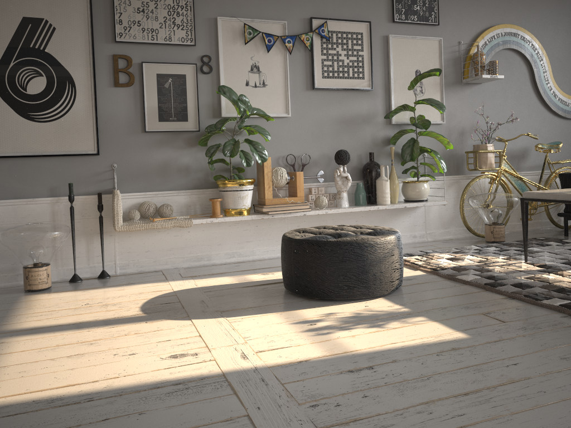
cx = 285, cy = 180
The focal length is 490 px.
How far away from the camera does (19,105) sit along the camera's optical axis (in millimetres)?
3419

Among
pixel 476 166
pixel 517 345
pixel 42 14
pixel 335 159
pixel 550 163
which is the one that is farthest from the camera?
pixel 550 163

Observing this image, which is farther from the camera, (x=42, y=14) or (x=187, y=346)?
(x=42, y=14)

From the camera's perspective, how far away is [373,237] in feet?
8.92

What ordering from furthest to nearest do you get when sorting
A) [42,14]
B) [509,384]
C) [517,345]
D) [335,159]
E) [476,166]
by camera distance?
1. [476,166]
2. [335,159]
3. [42,14]
4. [517,345]
5. [509,384]

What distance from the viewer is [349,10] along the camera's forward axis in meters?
4.32

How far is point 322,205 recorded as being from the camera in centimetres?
396

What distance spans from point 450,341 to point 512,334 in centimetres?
28

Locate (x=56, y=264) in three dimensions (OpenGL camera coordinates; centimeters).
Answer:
(-164, -61, -353)

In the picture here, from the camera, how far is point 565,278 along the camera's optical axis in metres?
2.90

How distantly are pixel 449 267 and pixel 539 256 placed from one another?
78 cm

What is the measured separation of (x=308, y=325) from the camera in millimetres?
2298

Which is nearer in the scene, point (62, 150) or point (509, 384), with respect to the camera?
point (509, 384)

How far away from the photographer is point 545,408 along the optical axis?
1.46 meters

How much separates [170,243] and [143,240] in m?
0.20

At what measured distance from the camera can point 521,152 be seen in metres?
5.01

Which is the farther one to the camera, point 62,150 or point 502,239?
point 502,239

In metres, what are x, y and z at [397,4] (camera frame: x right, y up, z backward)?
(1.01, 1.59, -4.46)

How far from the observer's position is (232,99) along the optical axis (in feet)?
11.6

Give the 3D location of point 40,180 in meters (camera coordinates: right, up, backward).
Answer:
(-1.73, 0.00, -3.49)

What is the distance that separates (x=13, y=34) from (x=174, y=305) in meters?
2.21

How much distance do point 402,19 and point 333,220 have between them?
6.34 ft

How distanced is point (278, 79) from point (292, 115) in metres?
0.32
